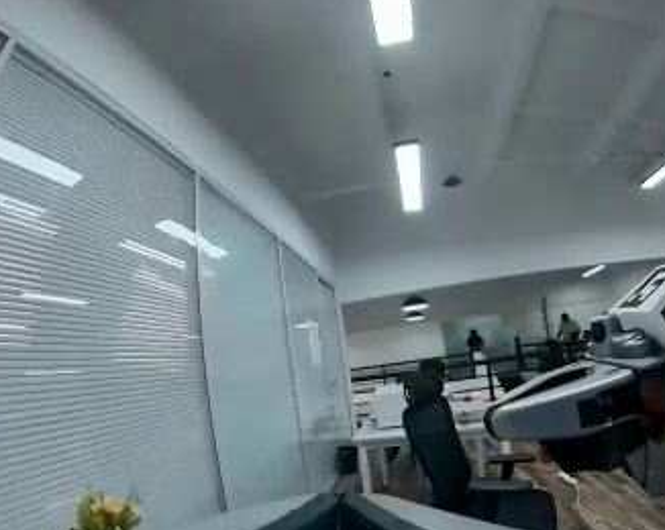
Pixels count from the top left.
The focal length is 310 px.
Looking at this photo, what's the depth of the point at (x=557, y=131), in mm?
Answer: 3331 mm.
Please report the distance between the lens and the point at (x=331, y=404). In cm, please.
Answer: 312.5 cm.
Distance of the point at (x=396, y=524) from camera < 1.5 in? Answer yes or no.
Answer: No.
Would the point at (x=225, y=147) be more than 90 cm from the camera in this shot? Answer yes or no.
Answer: Yes.
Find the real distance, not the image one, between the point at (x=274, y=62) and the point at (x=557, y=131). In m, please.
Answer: 3.302 m.
